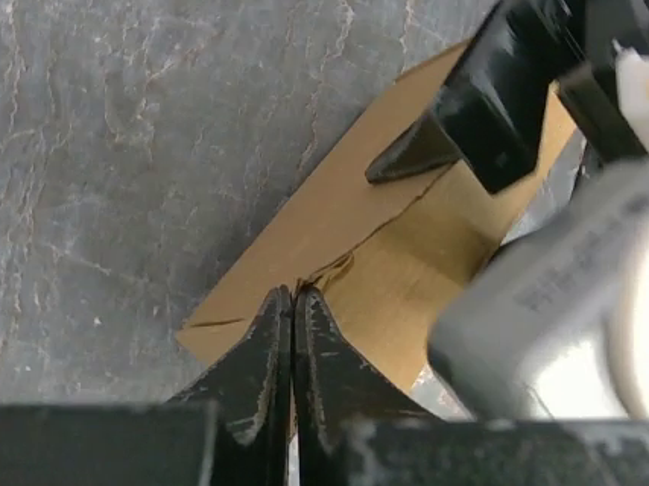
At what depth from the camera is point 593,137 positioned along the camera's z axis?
0.349 feet

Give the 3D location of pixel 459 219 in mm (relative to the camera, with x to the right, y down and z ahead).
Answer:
(47, -8, 211)

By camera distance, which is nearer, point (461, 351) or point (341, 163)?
point (461, 351)

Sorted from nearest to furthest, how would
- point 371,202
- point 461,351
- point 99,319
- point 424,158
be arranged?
point 461,351
point 424,158
point 371,202
point 99,319

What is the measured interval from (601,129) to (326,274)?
0.094 m

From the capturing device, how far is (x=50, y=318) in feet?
0.847

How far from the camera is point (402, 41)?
35.6cm

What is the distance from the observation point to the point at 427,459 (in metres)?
0.032

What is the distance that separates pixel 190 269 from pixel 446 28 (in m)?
0.221

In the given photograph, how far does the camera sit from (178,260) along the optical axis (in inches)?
11.16

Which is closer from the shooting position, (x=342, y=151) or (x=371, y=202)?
(x=371, y=202)

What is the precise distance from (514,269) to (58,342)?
0.768 ft

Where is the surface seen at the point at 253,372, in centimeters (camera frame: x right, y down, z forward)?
(-1.1, 2.0, 9.1)

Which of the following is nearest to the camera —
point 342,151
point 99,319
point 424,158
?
point 424,158

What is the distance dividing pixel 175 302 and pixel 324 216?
0.096m

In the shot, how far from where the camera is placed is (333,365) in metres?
0.096

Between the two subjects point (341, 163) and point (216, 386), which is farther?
point (341, 163)

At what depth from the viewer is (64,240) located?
0.265 meters

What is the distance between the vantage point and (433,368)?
79 millimetres

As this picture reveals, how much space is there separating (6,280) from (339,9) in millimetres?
230

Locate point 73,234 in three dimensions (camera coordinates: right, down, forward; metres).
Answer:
(-0.115, -0.004, 0.267)

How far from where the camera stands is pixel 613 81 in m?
0.098

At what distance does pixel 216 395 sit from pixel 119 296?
0.670 ft
